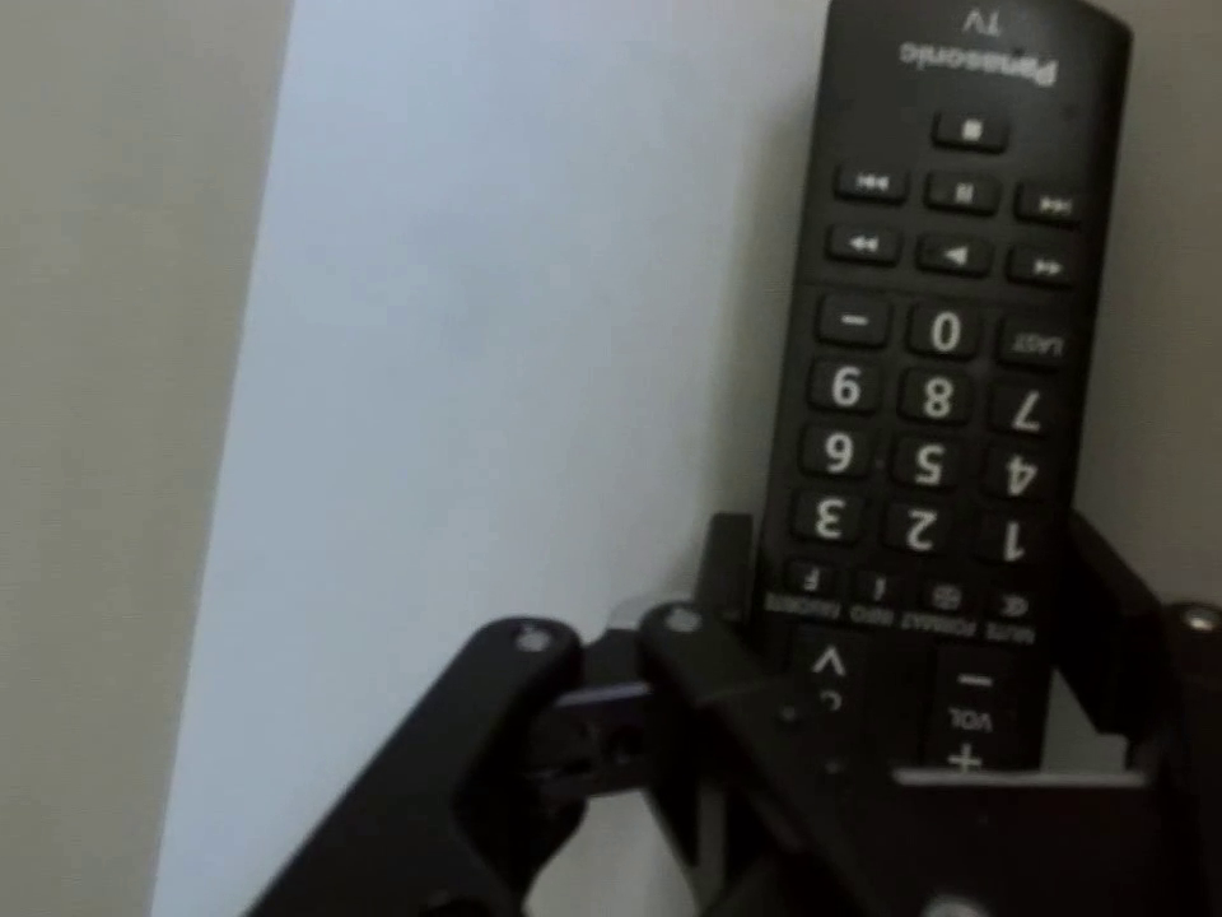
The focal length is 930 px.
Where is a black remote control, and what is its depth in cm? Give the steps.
Location: (913, 549)
Opposite edges: (786, 357), (1083, 394)
Size in the image = √((1083 - 786)² + (394 - 357)²) = 299 px
True size ≈ 4.5 cm
Depth = focal length · true size / size in the image = 930 · 4.5 / 299 = 14.0 cm
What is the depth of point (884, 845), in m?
0.075
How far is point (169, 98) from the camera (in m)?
0.146
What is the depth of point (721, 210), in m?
0.173
